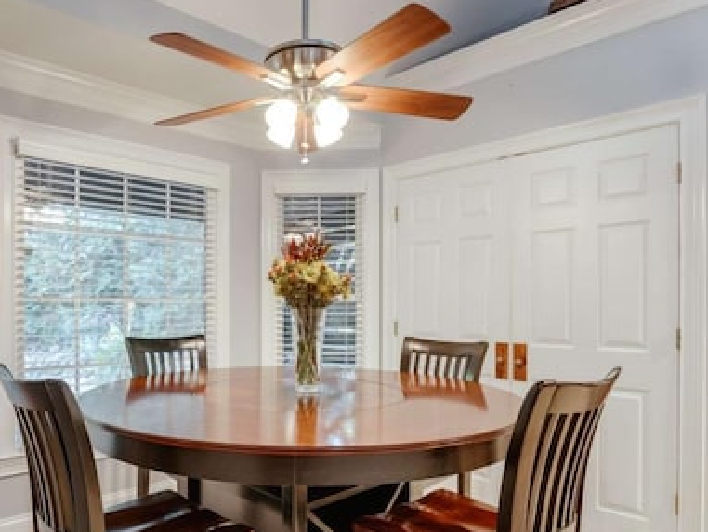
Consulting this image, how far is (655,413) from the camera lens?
2824mm

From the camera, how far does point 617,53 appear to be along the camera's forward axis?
10.0ft

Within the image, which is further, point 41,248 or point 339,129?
point 41,248

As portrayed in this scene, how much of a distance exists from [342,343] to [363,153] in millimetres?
1331

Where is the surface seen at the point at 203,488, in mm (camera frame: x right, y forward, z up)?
(-593, 2039, -875)

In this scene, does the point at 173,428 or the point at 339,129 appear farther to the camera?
the point at 339,129

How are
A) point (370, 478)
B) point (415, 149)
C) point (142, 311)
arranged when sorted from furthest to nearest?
point (415, 149)
point (142, 311)
point (370, 478)

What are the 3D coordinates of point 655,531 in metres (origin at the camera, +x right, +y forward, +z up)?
(1.40, 2.77, -1.27)

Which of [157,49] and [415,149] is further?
[415,149]

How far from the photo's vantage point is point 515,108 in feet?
11.0

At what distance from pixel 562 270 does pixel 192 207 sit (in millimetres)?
2196

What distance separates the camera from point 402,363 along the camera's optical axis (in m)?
2.82

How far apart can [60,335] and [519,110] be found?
2.80 metres

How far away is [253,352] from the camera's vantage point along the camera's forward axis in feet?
12.5

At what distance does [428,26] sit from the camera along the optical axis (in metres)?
1.67

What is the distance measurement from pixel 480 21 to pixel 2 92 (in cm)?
281

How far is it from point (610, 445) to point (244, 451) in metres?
2.27

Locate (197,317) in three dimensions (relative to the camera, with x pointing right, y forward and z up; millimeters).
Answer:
(-1033, 3497, -338)

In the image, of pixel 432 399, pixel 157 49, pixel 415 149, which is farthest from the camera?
pixel 415 149

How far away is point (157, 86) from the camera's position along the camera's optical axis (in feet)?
9.96

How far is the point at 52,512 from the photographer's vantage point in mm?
1258

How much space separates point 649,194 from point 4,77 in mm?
3157

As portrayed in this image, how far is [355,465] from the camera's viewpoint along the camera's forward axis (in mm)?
1367
